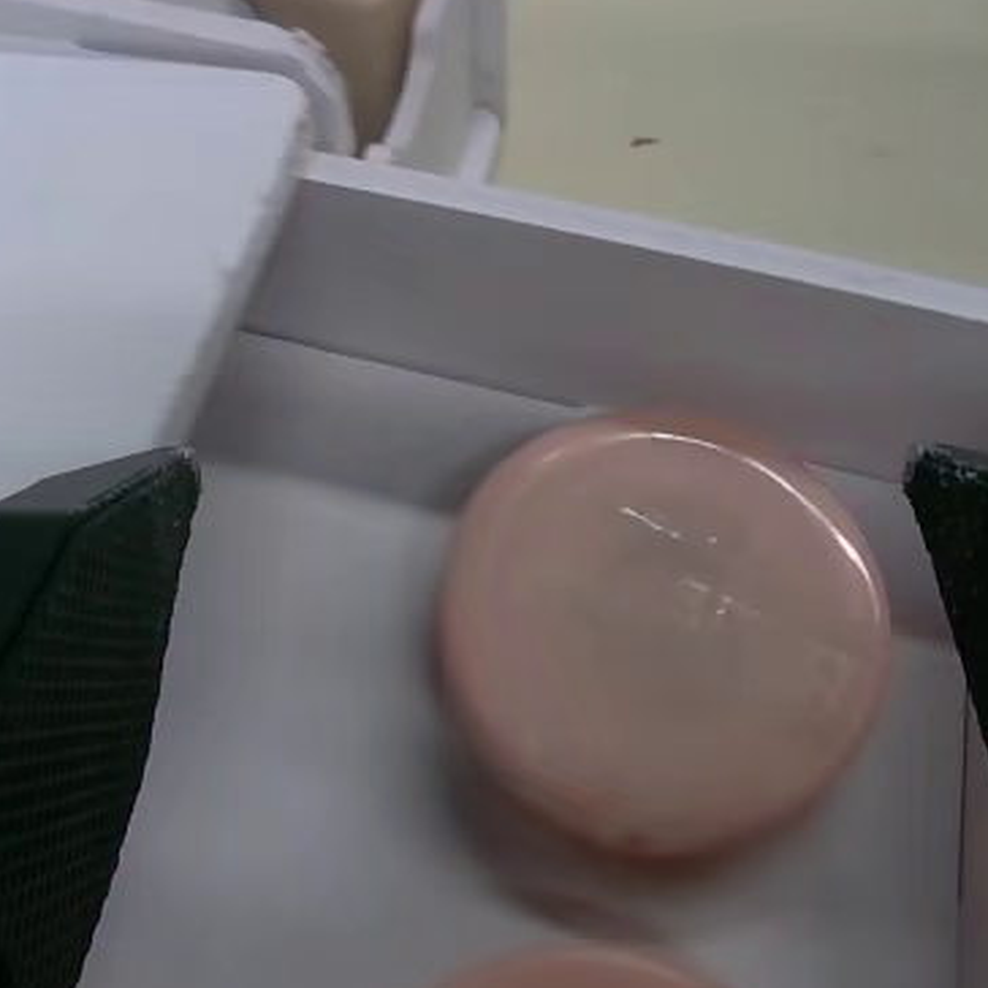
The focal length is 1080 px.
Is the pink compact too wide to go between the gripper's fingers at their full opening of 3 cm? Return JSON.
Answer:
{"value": true}
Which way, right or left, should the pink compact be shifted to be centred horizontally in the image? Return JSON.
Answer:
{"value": "left"}
